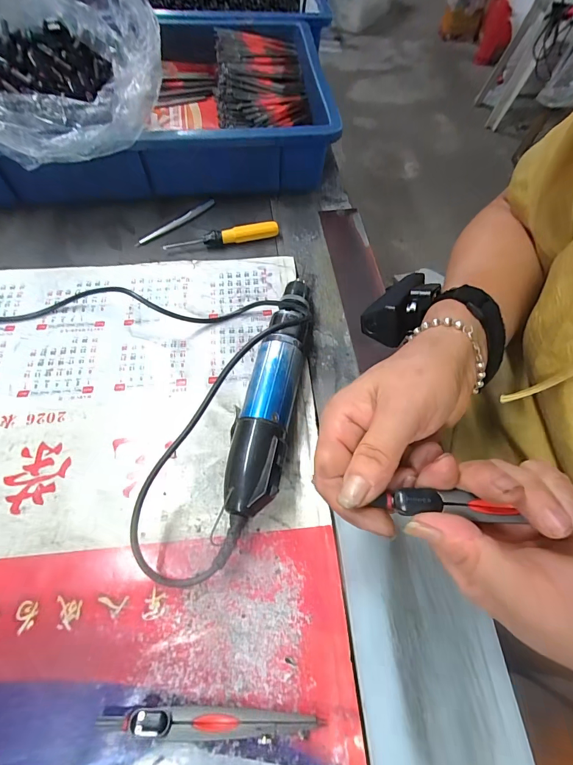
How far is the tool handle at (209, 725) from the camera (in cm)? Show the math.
Edges: (96, 723), (322, 723)
True span parallel to the image plane ≈ 13.2 cm
Span in pixels = 322 - 96 = 226 px
Focal length ≈ 360 px
Distance from the camera = focal length × true span / span in pixels = 360 × 13.2 / 226 = 21.0 cm
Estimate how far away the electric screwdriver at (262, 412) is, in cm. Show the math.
Edges: (285, 327), (245, 520)
True span parallel to the image plane ≈ 16.2 cm
Span in pixels = √((285 - 245)² + (520 - 327)²) = 197 px
Distance from the camera = focal length × true span / span in pixels = 360 × 16.2 / 197 = 29.6 cm
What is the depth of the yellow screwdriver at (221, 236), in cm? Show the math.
Edges: (163, 247), (279, 228)
True span parallel to the image plane ≈ 12.9 cm
Span in pixels = √((279 - 163)² + (247 - 228)²) = 118 px
Distance from the camera = focal length × true span / span in pixels = 360 × 12.9 / 118 = 39.4 cm
